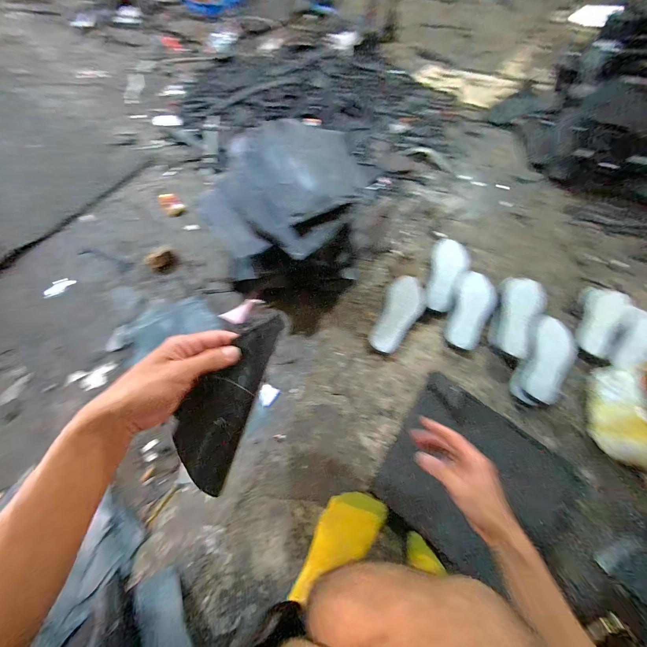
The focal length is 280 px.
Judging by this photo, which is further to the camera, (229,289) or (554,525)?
(229,289)

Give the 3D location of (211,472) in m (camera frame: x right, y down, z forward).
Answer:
(-0.117, 0.156, 0.290)

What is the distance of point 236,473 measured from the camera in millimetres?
573

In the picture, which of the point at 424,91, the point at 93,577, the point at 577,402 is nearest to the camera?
the point at 93,577

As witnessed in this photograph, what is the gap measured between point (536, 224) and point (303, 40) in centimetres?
129.0

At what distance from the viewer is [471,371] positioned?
68.3 centimetres

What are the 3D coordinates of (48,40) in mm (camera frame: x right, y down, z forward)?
(-1324, -1366, 1329)

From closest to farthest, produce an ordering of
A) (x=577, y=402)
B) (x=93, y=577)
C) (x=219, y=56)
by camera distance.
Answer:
(x=93, y=577)
(x=577, y=402)
(x=219, y=56)

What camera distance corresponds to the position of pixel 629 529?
21.21 inches

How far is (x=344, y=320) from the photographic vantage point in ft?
2.459

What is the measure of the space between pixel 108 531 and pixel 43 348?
0.522 metres

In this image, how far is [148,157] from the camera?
1.040 metres

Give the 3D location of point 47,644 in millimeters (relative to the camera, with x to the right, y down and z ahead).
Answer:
(-468, 546, 468)

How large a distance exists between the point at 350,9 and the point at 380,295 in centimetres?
158.0

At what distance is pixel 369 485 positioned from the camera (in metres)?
0.575

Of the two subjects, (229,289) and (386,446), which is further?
(229,289)

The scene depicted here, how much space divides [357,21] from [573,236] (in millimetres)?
1444

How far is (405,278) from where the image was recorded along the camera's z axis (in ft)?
2.423

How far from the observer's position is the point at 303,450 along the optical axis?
0.598 m

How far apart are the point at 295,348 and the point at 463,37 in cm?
175.1

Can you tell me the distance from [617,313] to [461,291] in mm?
393

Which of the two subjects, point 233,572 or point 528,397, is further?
point 528,397

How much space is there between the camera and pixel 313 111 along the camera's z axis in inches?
42.81
